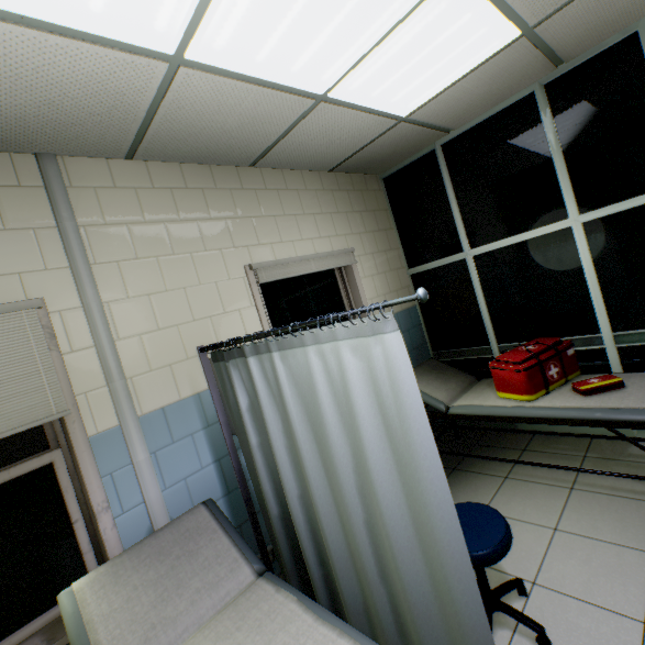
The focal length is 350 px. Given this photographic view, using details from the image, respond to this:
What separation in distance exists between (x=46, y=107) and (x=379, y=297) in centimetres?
315

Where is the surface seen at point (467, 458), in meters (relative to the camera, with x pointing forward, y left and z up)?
(3.66, -1.49, -1.40)

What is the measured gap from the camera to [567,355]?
117 inches

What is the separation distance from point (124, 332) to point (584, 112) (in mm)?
3953

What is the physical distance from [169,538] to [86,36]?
8.01 ft

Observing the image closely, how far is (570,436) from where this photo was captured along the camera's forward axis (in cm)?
350

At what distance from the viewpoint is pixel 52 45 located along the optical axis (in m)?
1.41

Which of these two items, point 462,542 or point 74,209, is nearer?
point 462,542

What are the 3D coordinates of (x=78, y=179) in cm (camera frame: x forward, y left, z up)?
(221, 155, 91)

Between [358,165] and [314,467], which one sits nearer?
[314,467]

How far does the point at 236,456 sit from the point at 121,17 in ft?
7.52

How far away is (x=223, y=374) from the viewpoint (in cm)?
212

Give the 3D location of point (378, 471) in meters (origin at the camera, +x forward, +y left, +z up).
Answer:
(1.41, -0.22, -0.59)

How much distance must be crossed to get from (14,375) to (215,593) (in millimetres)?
1507

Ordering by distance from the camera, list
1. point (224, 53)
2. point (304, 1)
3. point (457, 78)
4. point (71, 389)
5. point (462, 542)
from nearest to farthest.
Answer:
point (462, 542) < point (304, 1) < point (224, 53) < point (71, 389) < point (457, 78)

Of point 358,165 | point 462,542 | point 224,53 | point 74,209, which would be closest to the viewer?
point 462,542

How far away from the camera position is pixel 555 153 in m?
3.06

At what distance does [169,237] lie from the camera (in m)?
2.54

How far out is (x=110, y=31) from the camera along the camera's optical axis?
1423mm

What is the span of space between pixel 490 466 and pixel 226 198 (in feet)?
11.3

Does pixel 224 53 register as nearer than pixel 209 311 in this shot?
Yes

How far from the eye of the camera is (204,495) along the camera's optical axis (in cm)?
244

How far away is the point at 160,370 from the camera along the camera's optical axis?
93.2 inches
